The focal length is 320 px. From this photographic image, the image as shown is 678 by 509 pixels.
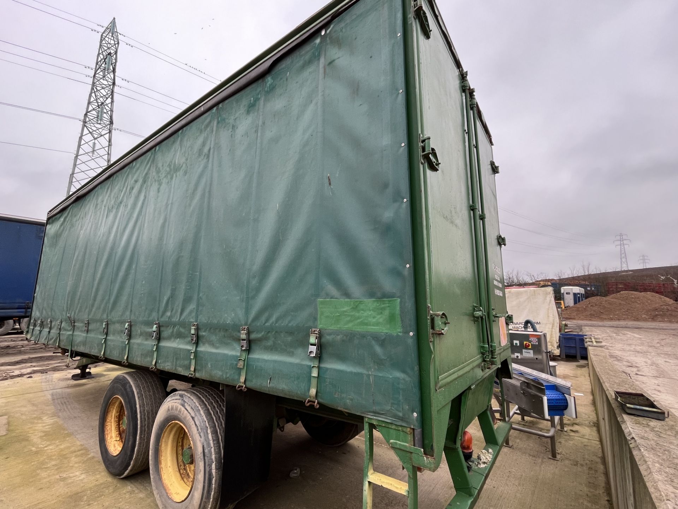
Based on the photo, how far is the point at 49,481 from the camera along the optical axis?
3.34 m

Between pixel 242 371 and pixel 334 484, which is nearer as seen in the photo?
pixel 242 371

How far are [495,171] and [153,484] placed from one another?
4953mm

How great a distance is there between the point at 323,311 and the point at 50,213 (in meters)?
7.92

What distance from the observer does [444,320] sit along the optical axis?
1806 millimetres

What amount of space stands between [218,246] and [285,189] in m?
0.90

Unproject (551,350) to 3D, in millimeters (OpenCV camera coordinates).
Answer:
(6620, 2983, 9805)

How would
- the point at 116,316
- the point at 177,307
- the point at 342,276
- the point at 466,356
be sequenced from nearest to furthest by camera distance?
1. the point at 342,276
2. the point at 466,356
3. the point at 177,307
4. the point at 116,316

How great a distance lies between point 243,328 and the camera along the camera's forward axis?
2398 mm

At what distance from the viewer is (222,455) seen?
2.43m

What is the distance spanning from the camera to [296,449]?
4.14 meters

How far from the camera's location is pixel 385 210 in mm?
1756

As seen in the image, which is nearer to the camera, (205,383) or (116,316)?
(205,383)

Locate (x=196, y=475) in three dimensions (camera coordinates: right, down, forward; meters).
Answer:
(-1.11, 1.73, 2.46)

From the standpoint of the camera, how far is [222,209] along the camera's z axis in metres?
2.78

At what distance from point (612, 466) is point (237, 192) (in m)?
4.39

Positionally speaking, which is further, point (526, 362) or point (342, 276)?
point (526, 362)

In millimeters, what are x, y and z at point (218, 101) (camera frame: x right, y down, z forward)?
(-1183, -1502, 3092)

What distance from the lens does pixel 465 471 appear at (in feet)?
7.15

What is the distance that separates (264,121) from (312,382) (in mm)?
2029

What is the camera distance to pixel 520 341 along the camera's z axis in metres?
5.37

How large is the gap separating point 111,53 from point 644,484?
25.7 meters

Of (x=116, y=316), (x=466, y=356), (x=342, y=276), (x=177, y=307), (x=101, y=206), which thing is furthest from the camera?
(x=101, y=206)
